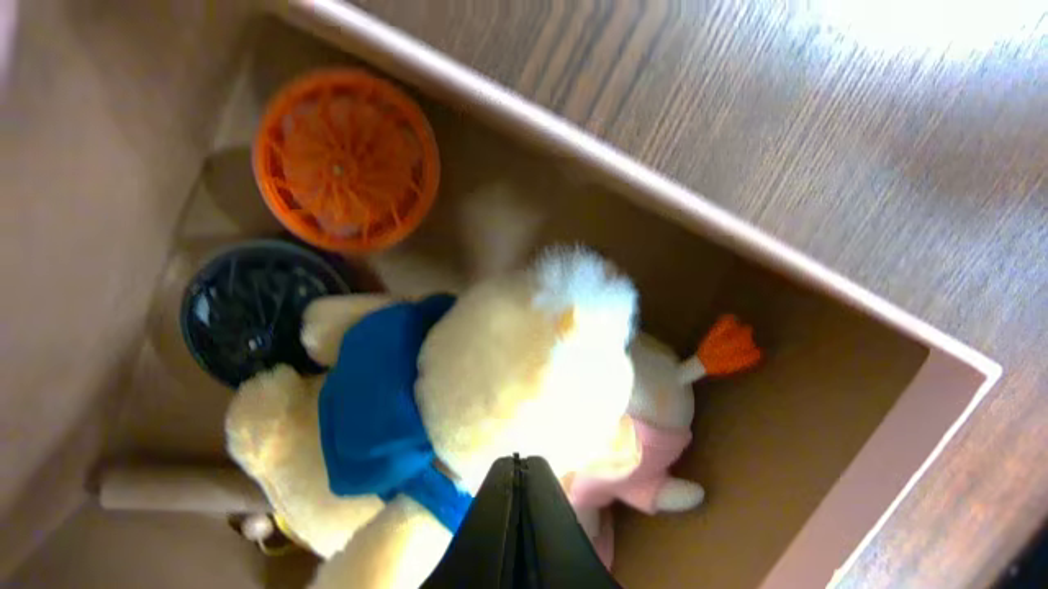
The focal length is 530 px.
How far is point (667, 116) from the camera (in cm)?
18.5
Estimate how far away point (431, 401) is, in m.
0.120
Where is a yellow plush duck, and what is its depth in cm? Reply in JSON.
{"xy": [524, 368], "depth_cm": 10.9}
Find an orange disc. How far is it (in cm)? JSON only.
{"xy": [349, 159], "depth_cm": 15.4}
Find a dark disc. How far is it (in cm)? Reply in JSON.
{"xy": [246, 311], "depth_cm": 15.9}
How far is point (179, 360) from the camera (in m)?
0.187
